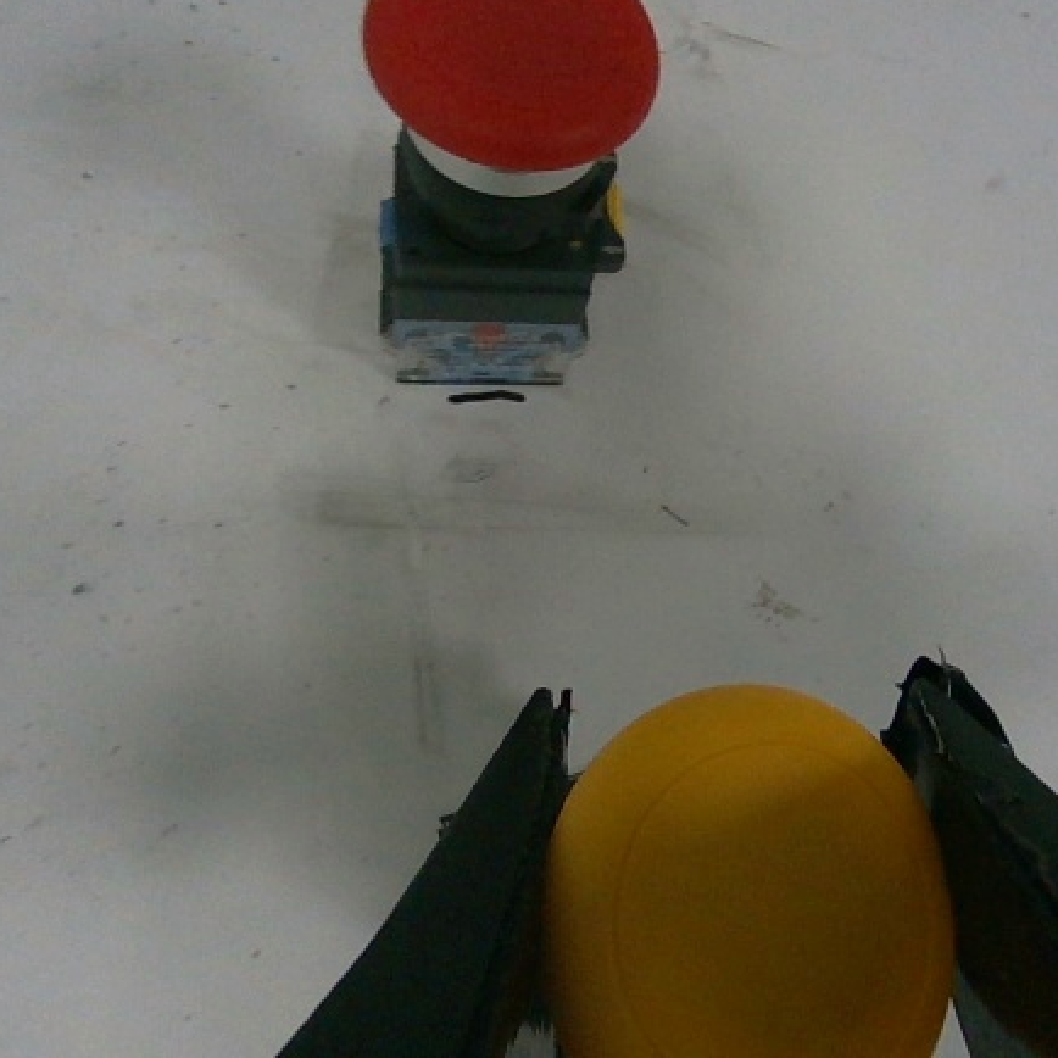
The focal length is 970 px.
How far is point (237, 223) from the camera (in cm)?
19.0
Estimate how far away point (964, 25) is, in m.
0.25
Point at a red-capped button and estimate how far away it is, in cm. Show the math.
Position in the image: (510, 52)
Endpoints: (364, 47), (656, 47)
Span in the image = 656 - 364 = 292 px
Physical span ≈ 3.8 cm
Distance = focal length × physical span / span in the image = 970 × 3.8 / 292 = 12.6 cm
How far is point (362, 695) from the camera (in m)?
0.16
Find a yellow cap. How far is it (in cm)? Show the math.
Position in the image: (749, 898)
Endpoints: (549, 871), (942, 871)
Span in the image = 942 - 549 = 393 px
Physical span ≈ 3.3 cm
Distance = focal length × physical span / span in the image = 970 × 3.3 / 393 = 8.1 cm
